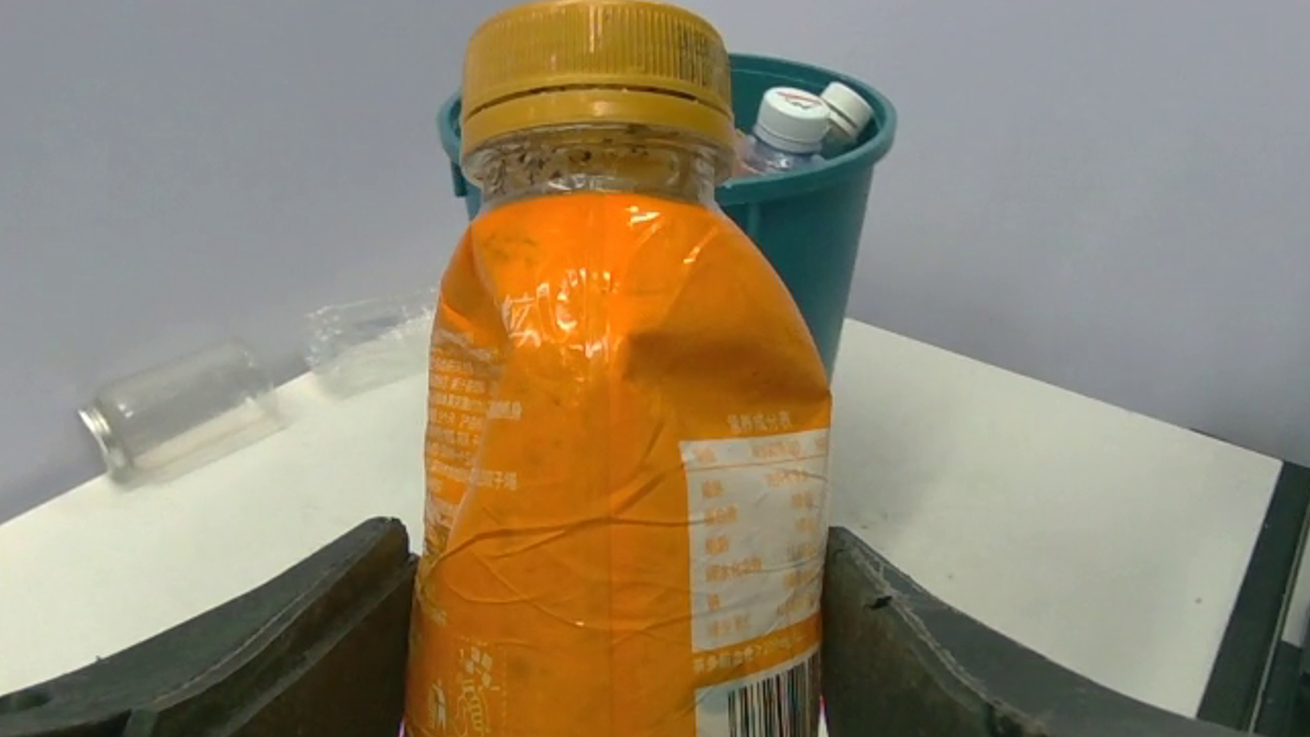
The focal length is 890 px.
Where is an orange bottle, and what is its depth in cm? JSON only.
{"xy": [613, 680], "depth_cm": 10.6}
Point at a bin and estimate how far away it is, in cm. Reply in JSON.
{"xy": [794, 211], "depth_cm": 40.6}
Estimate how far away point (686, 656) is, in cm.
10.8
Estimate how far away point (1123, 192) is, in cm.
70.4
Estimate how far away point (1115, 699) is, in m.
0.079
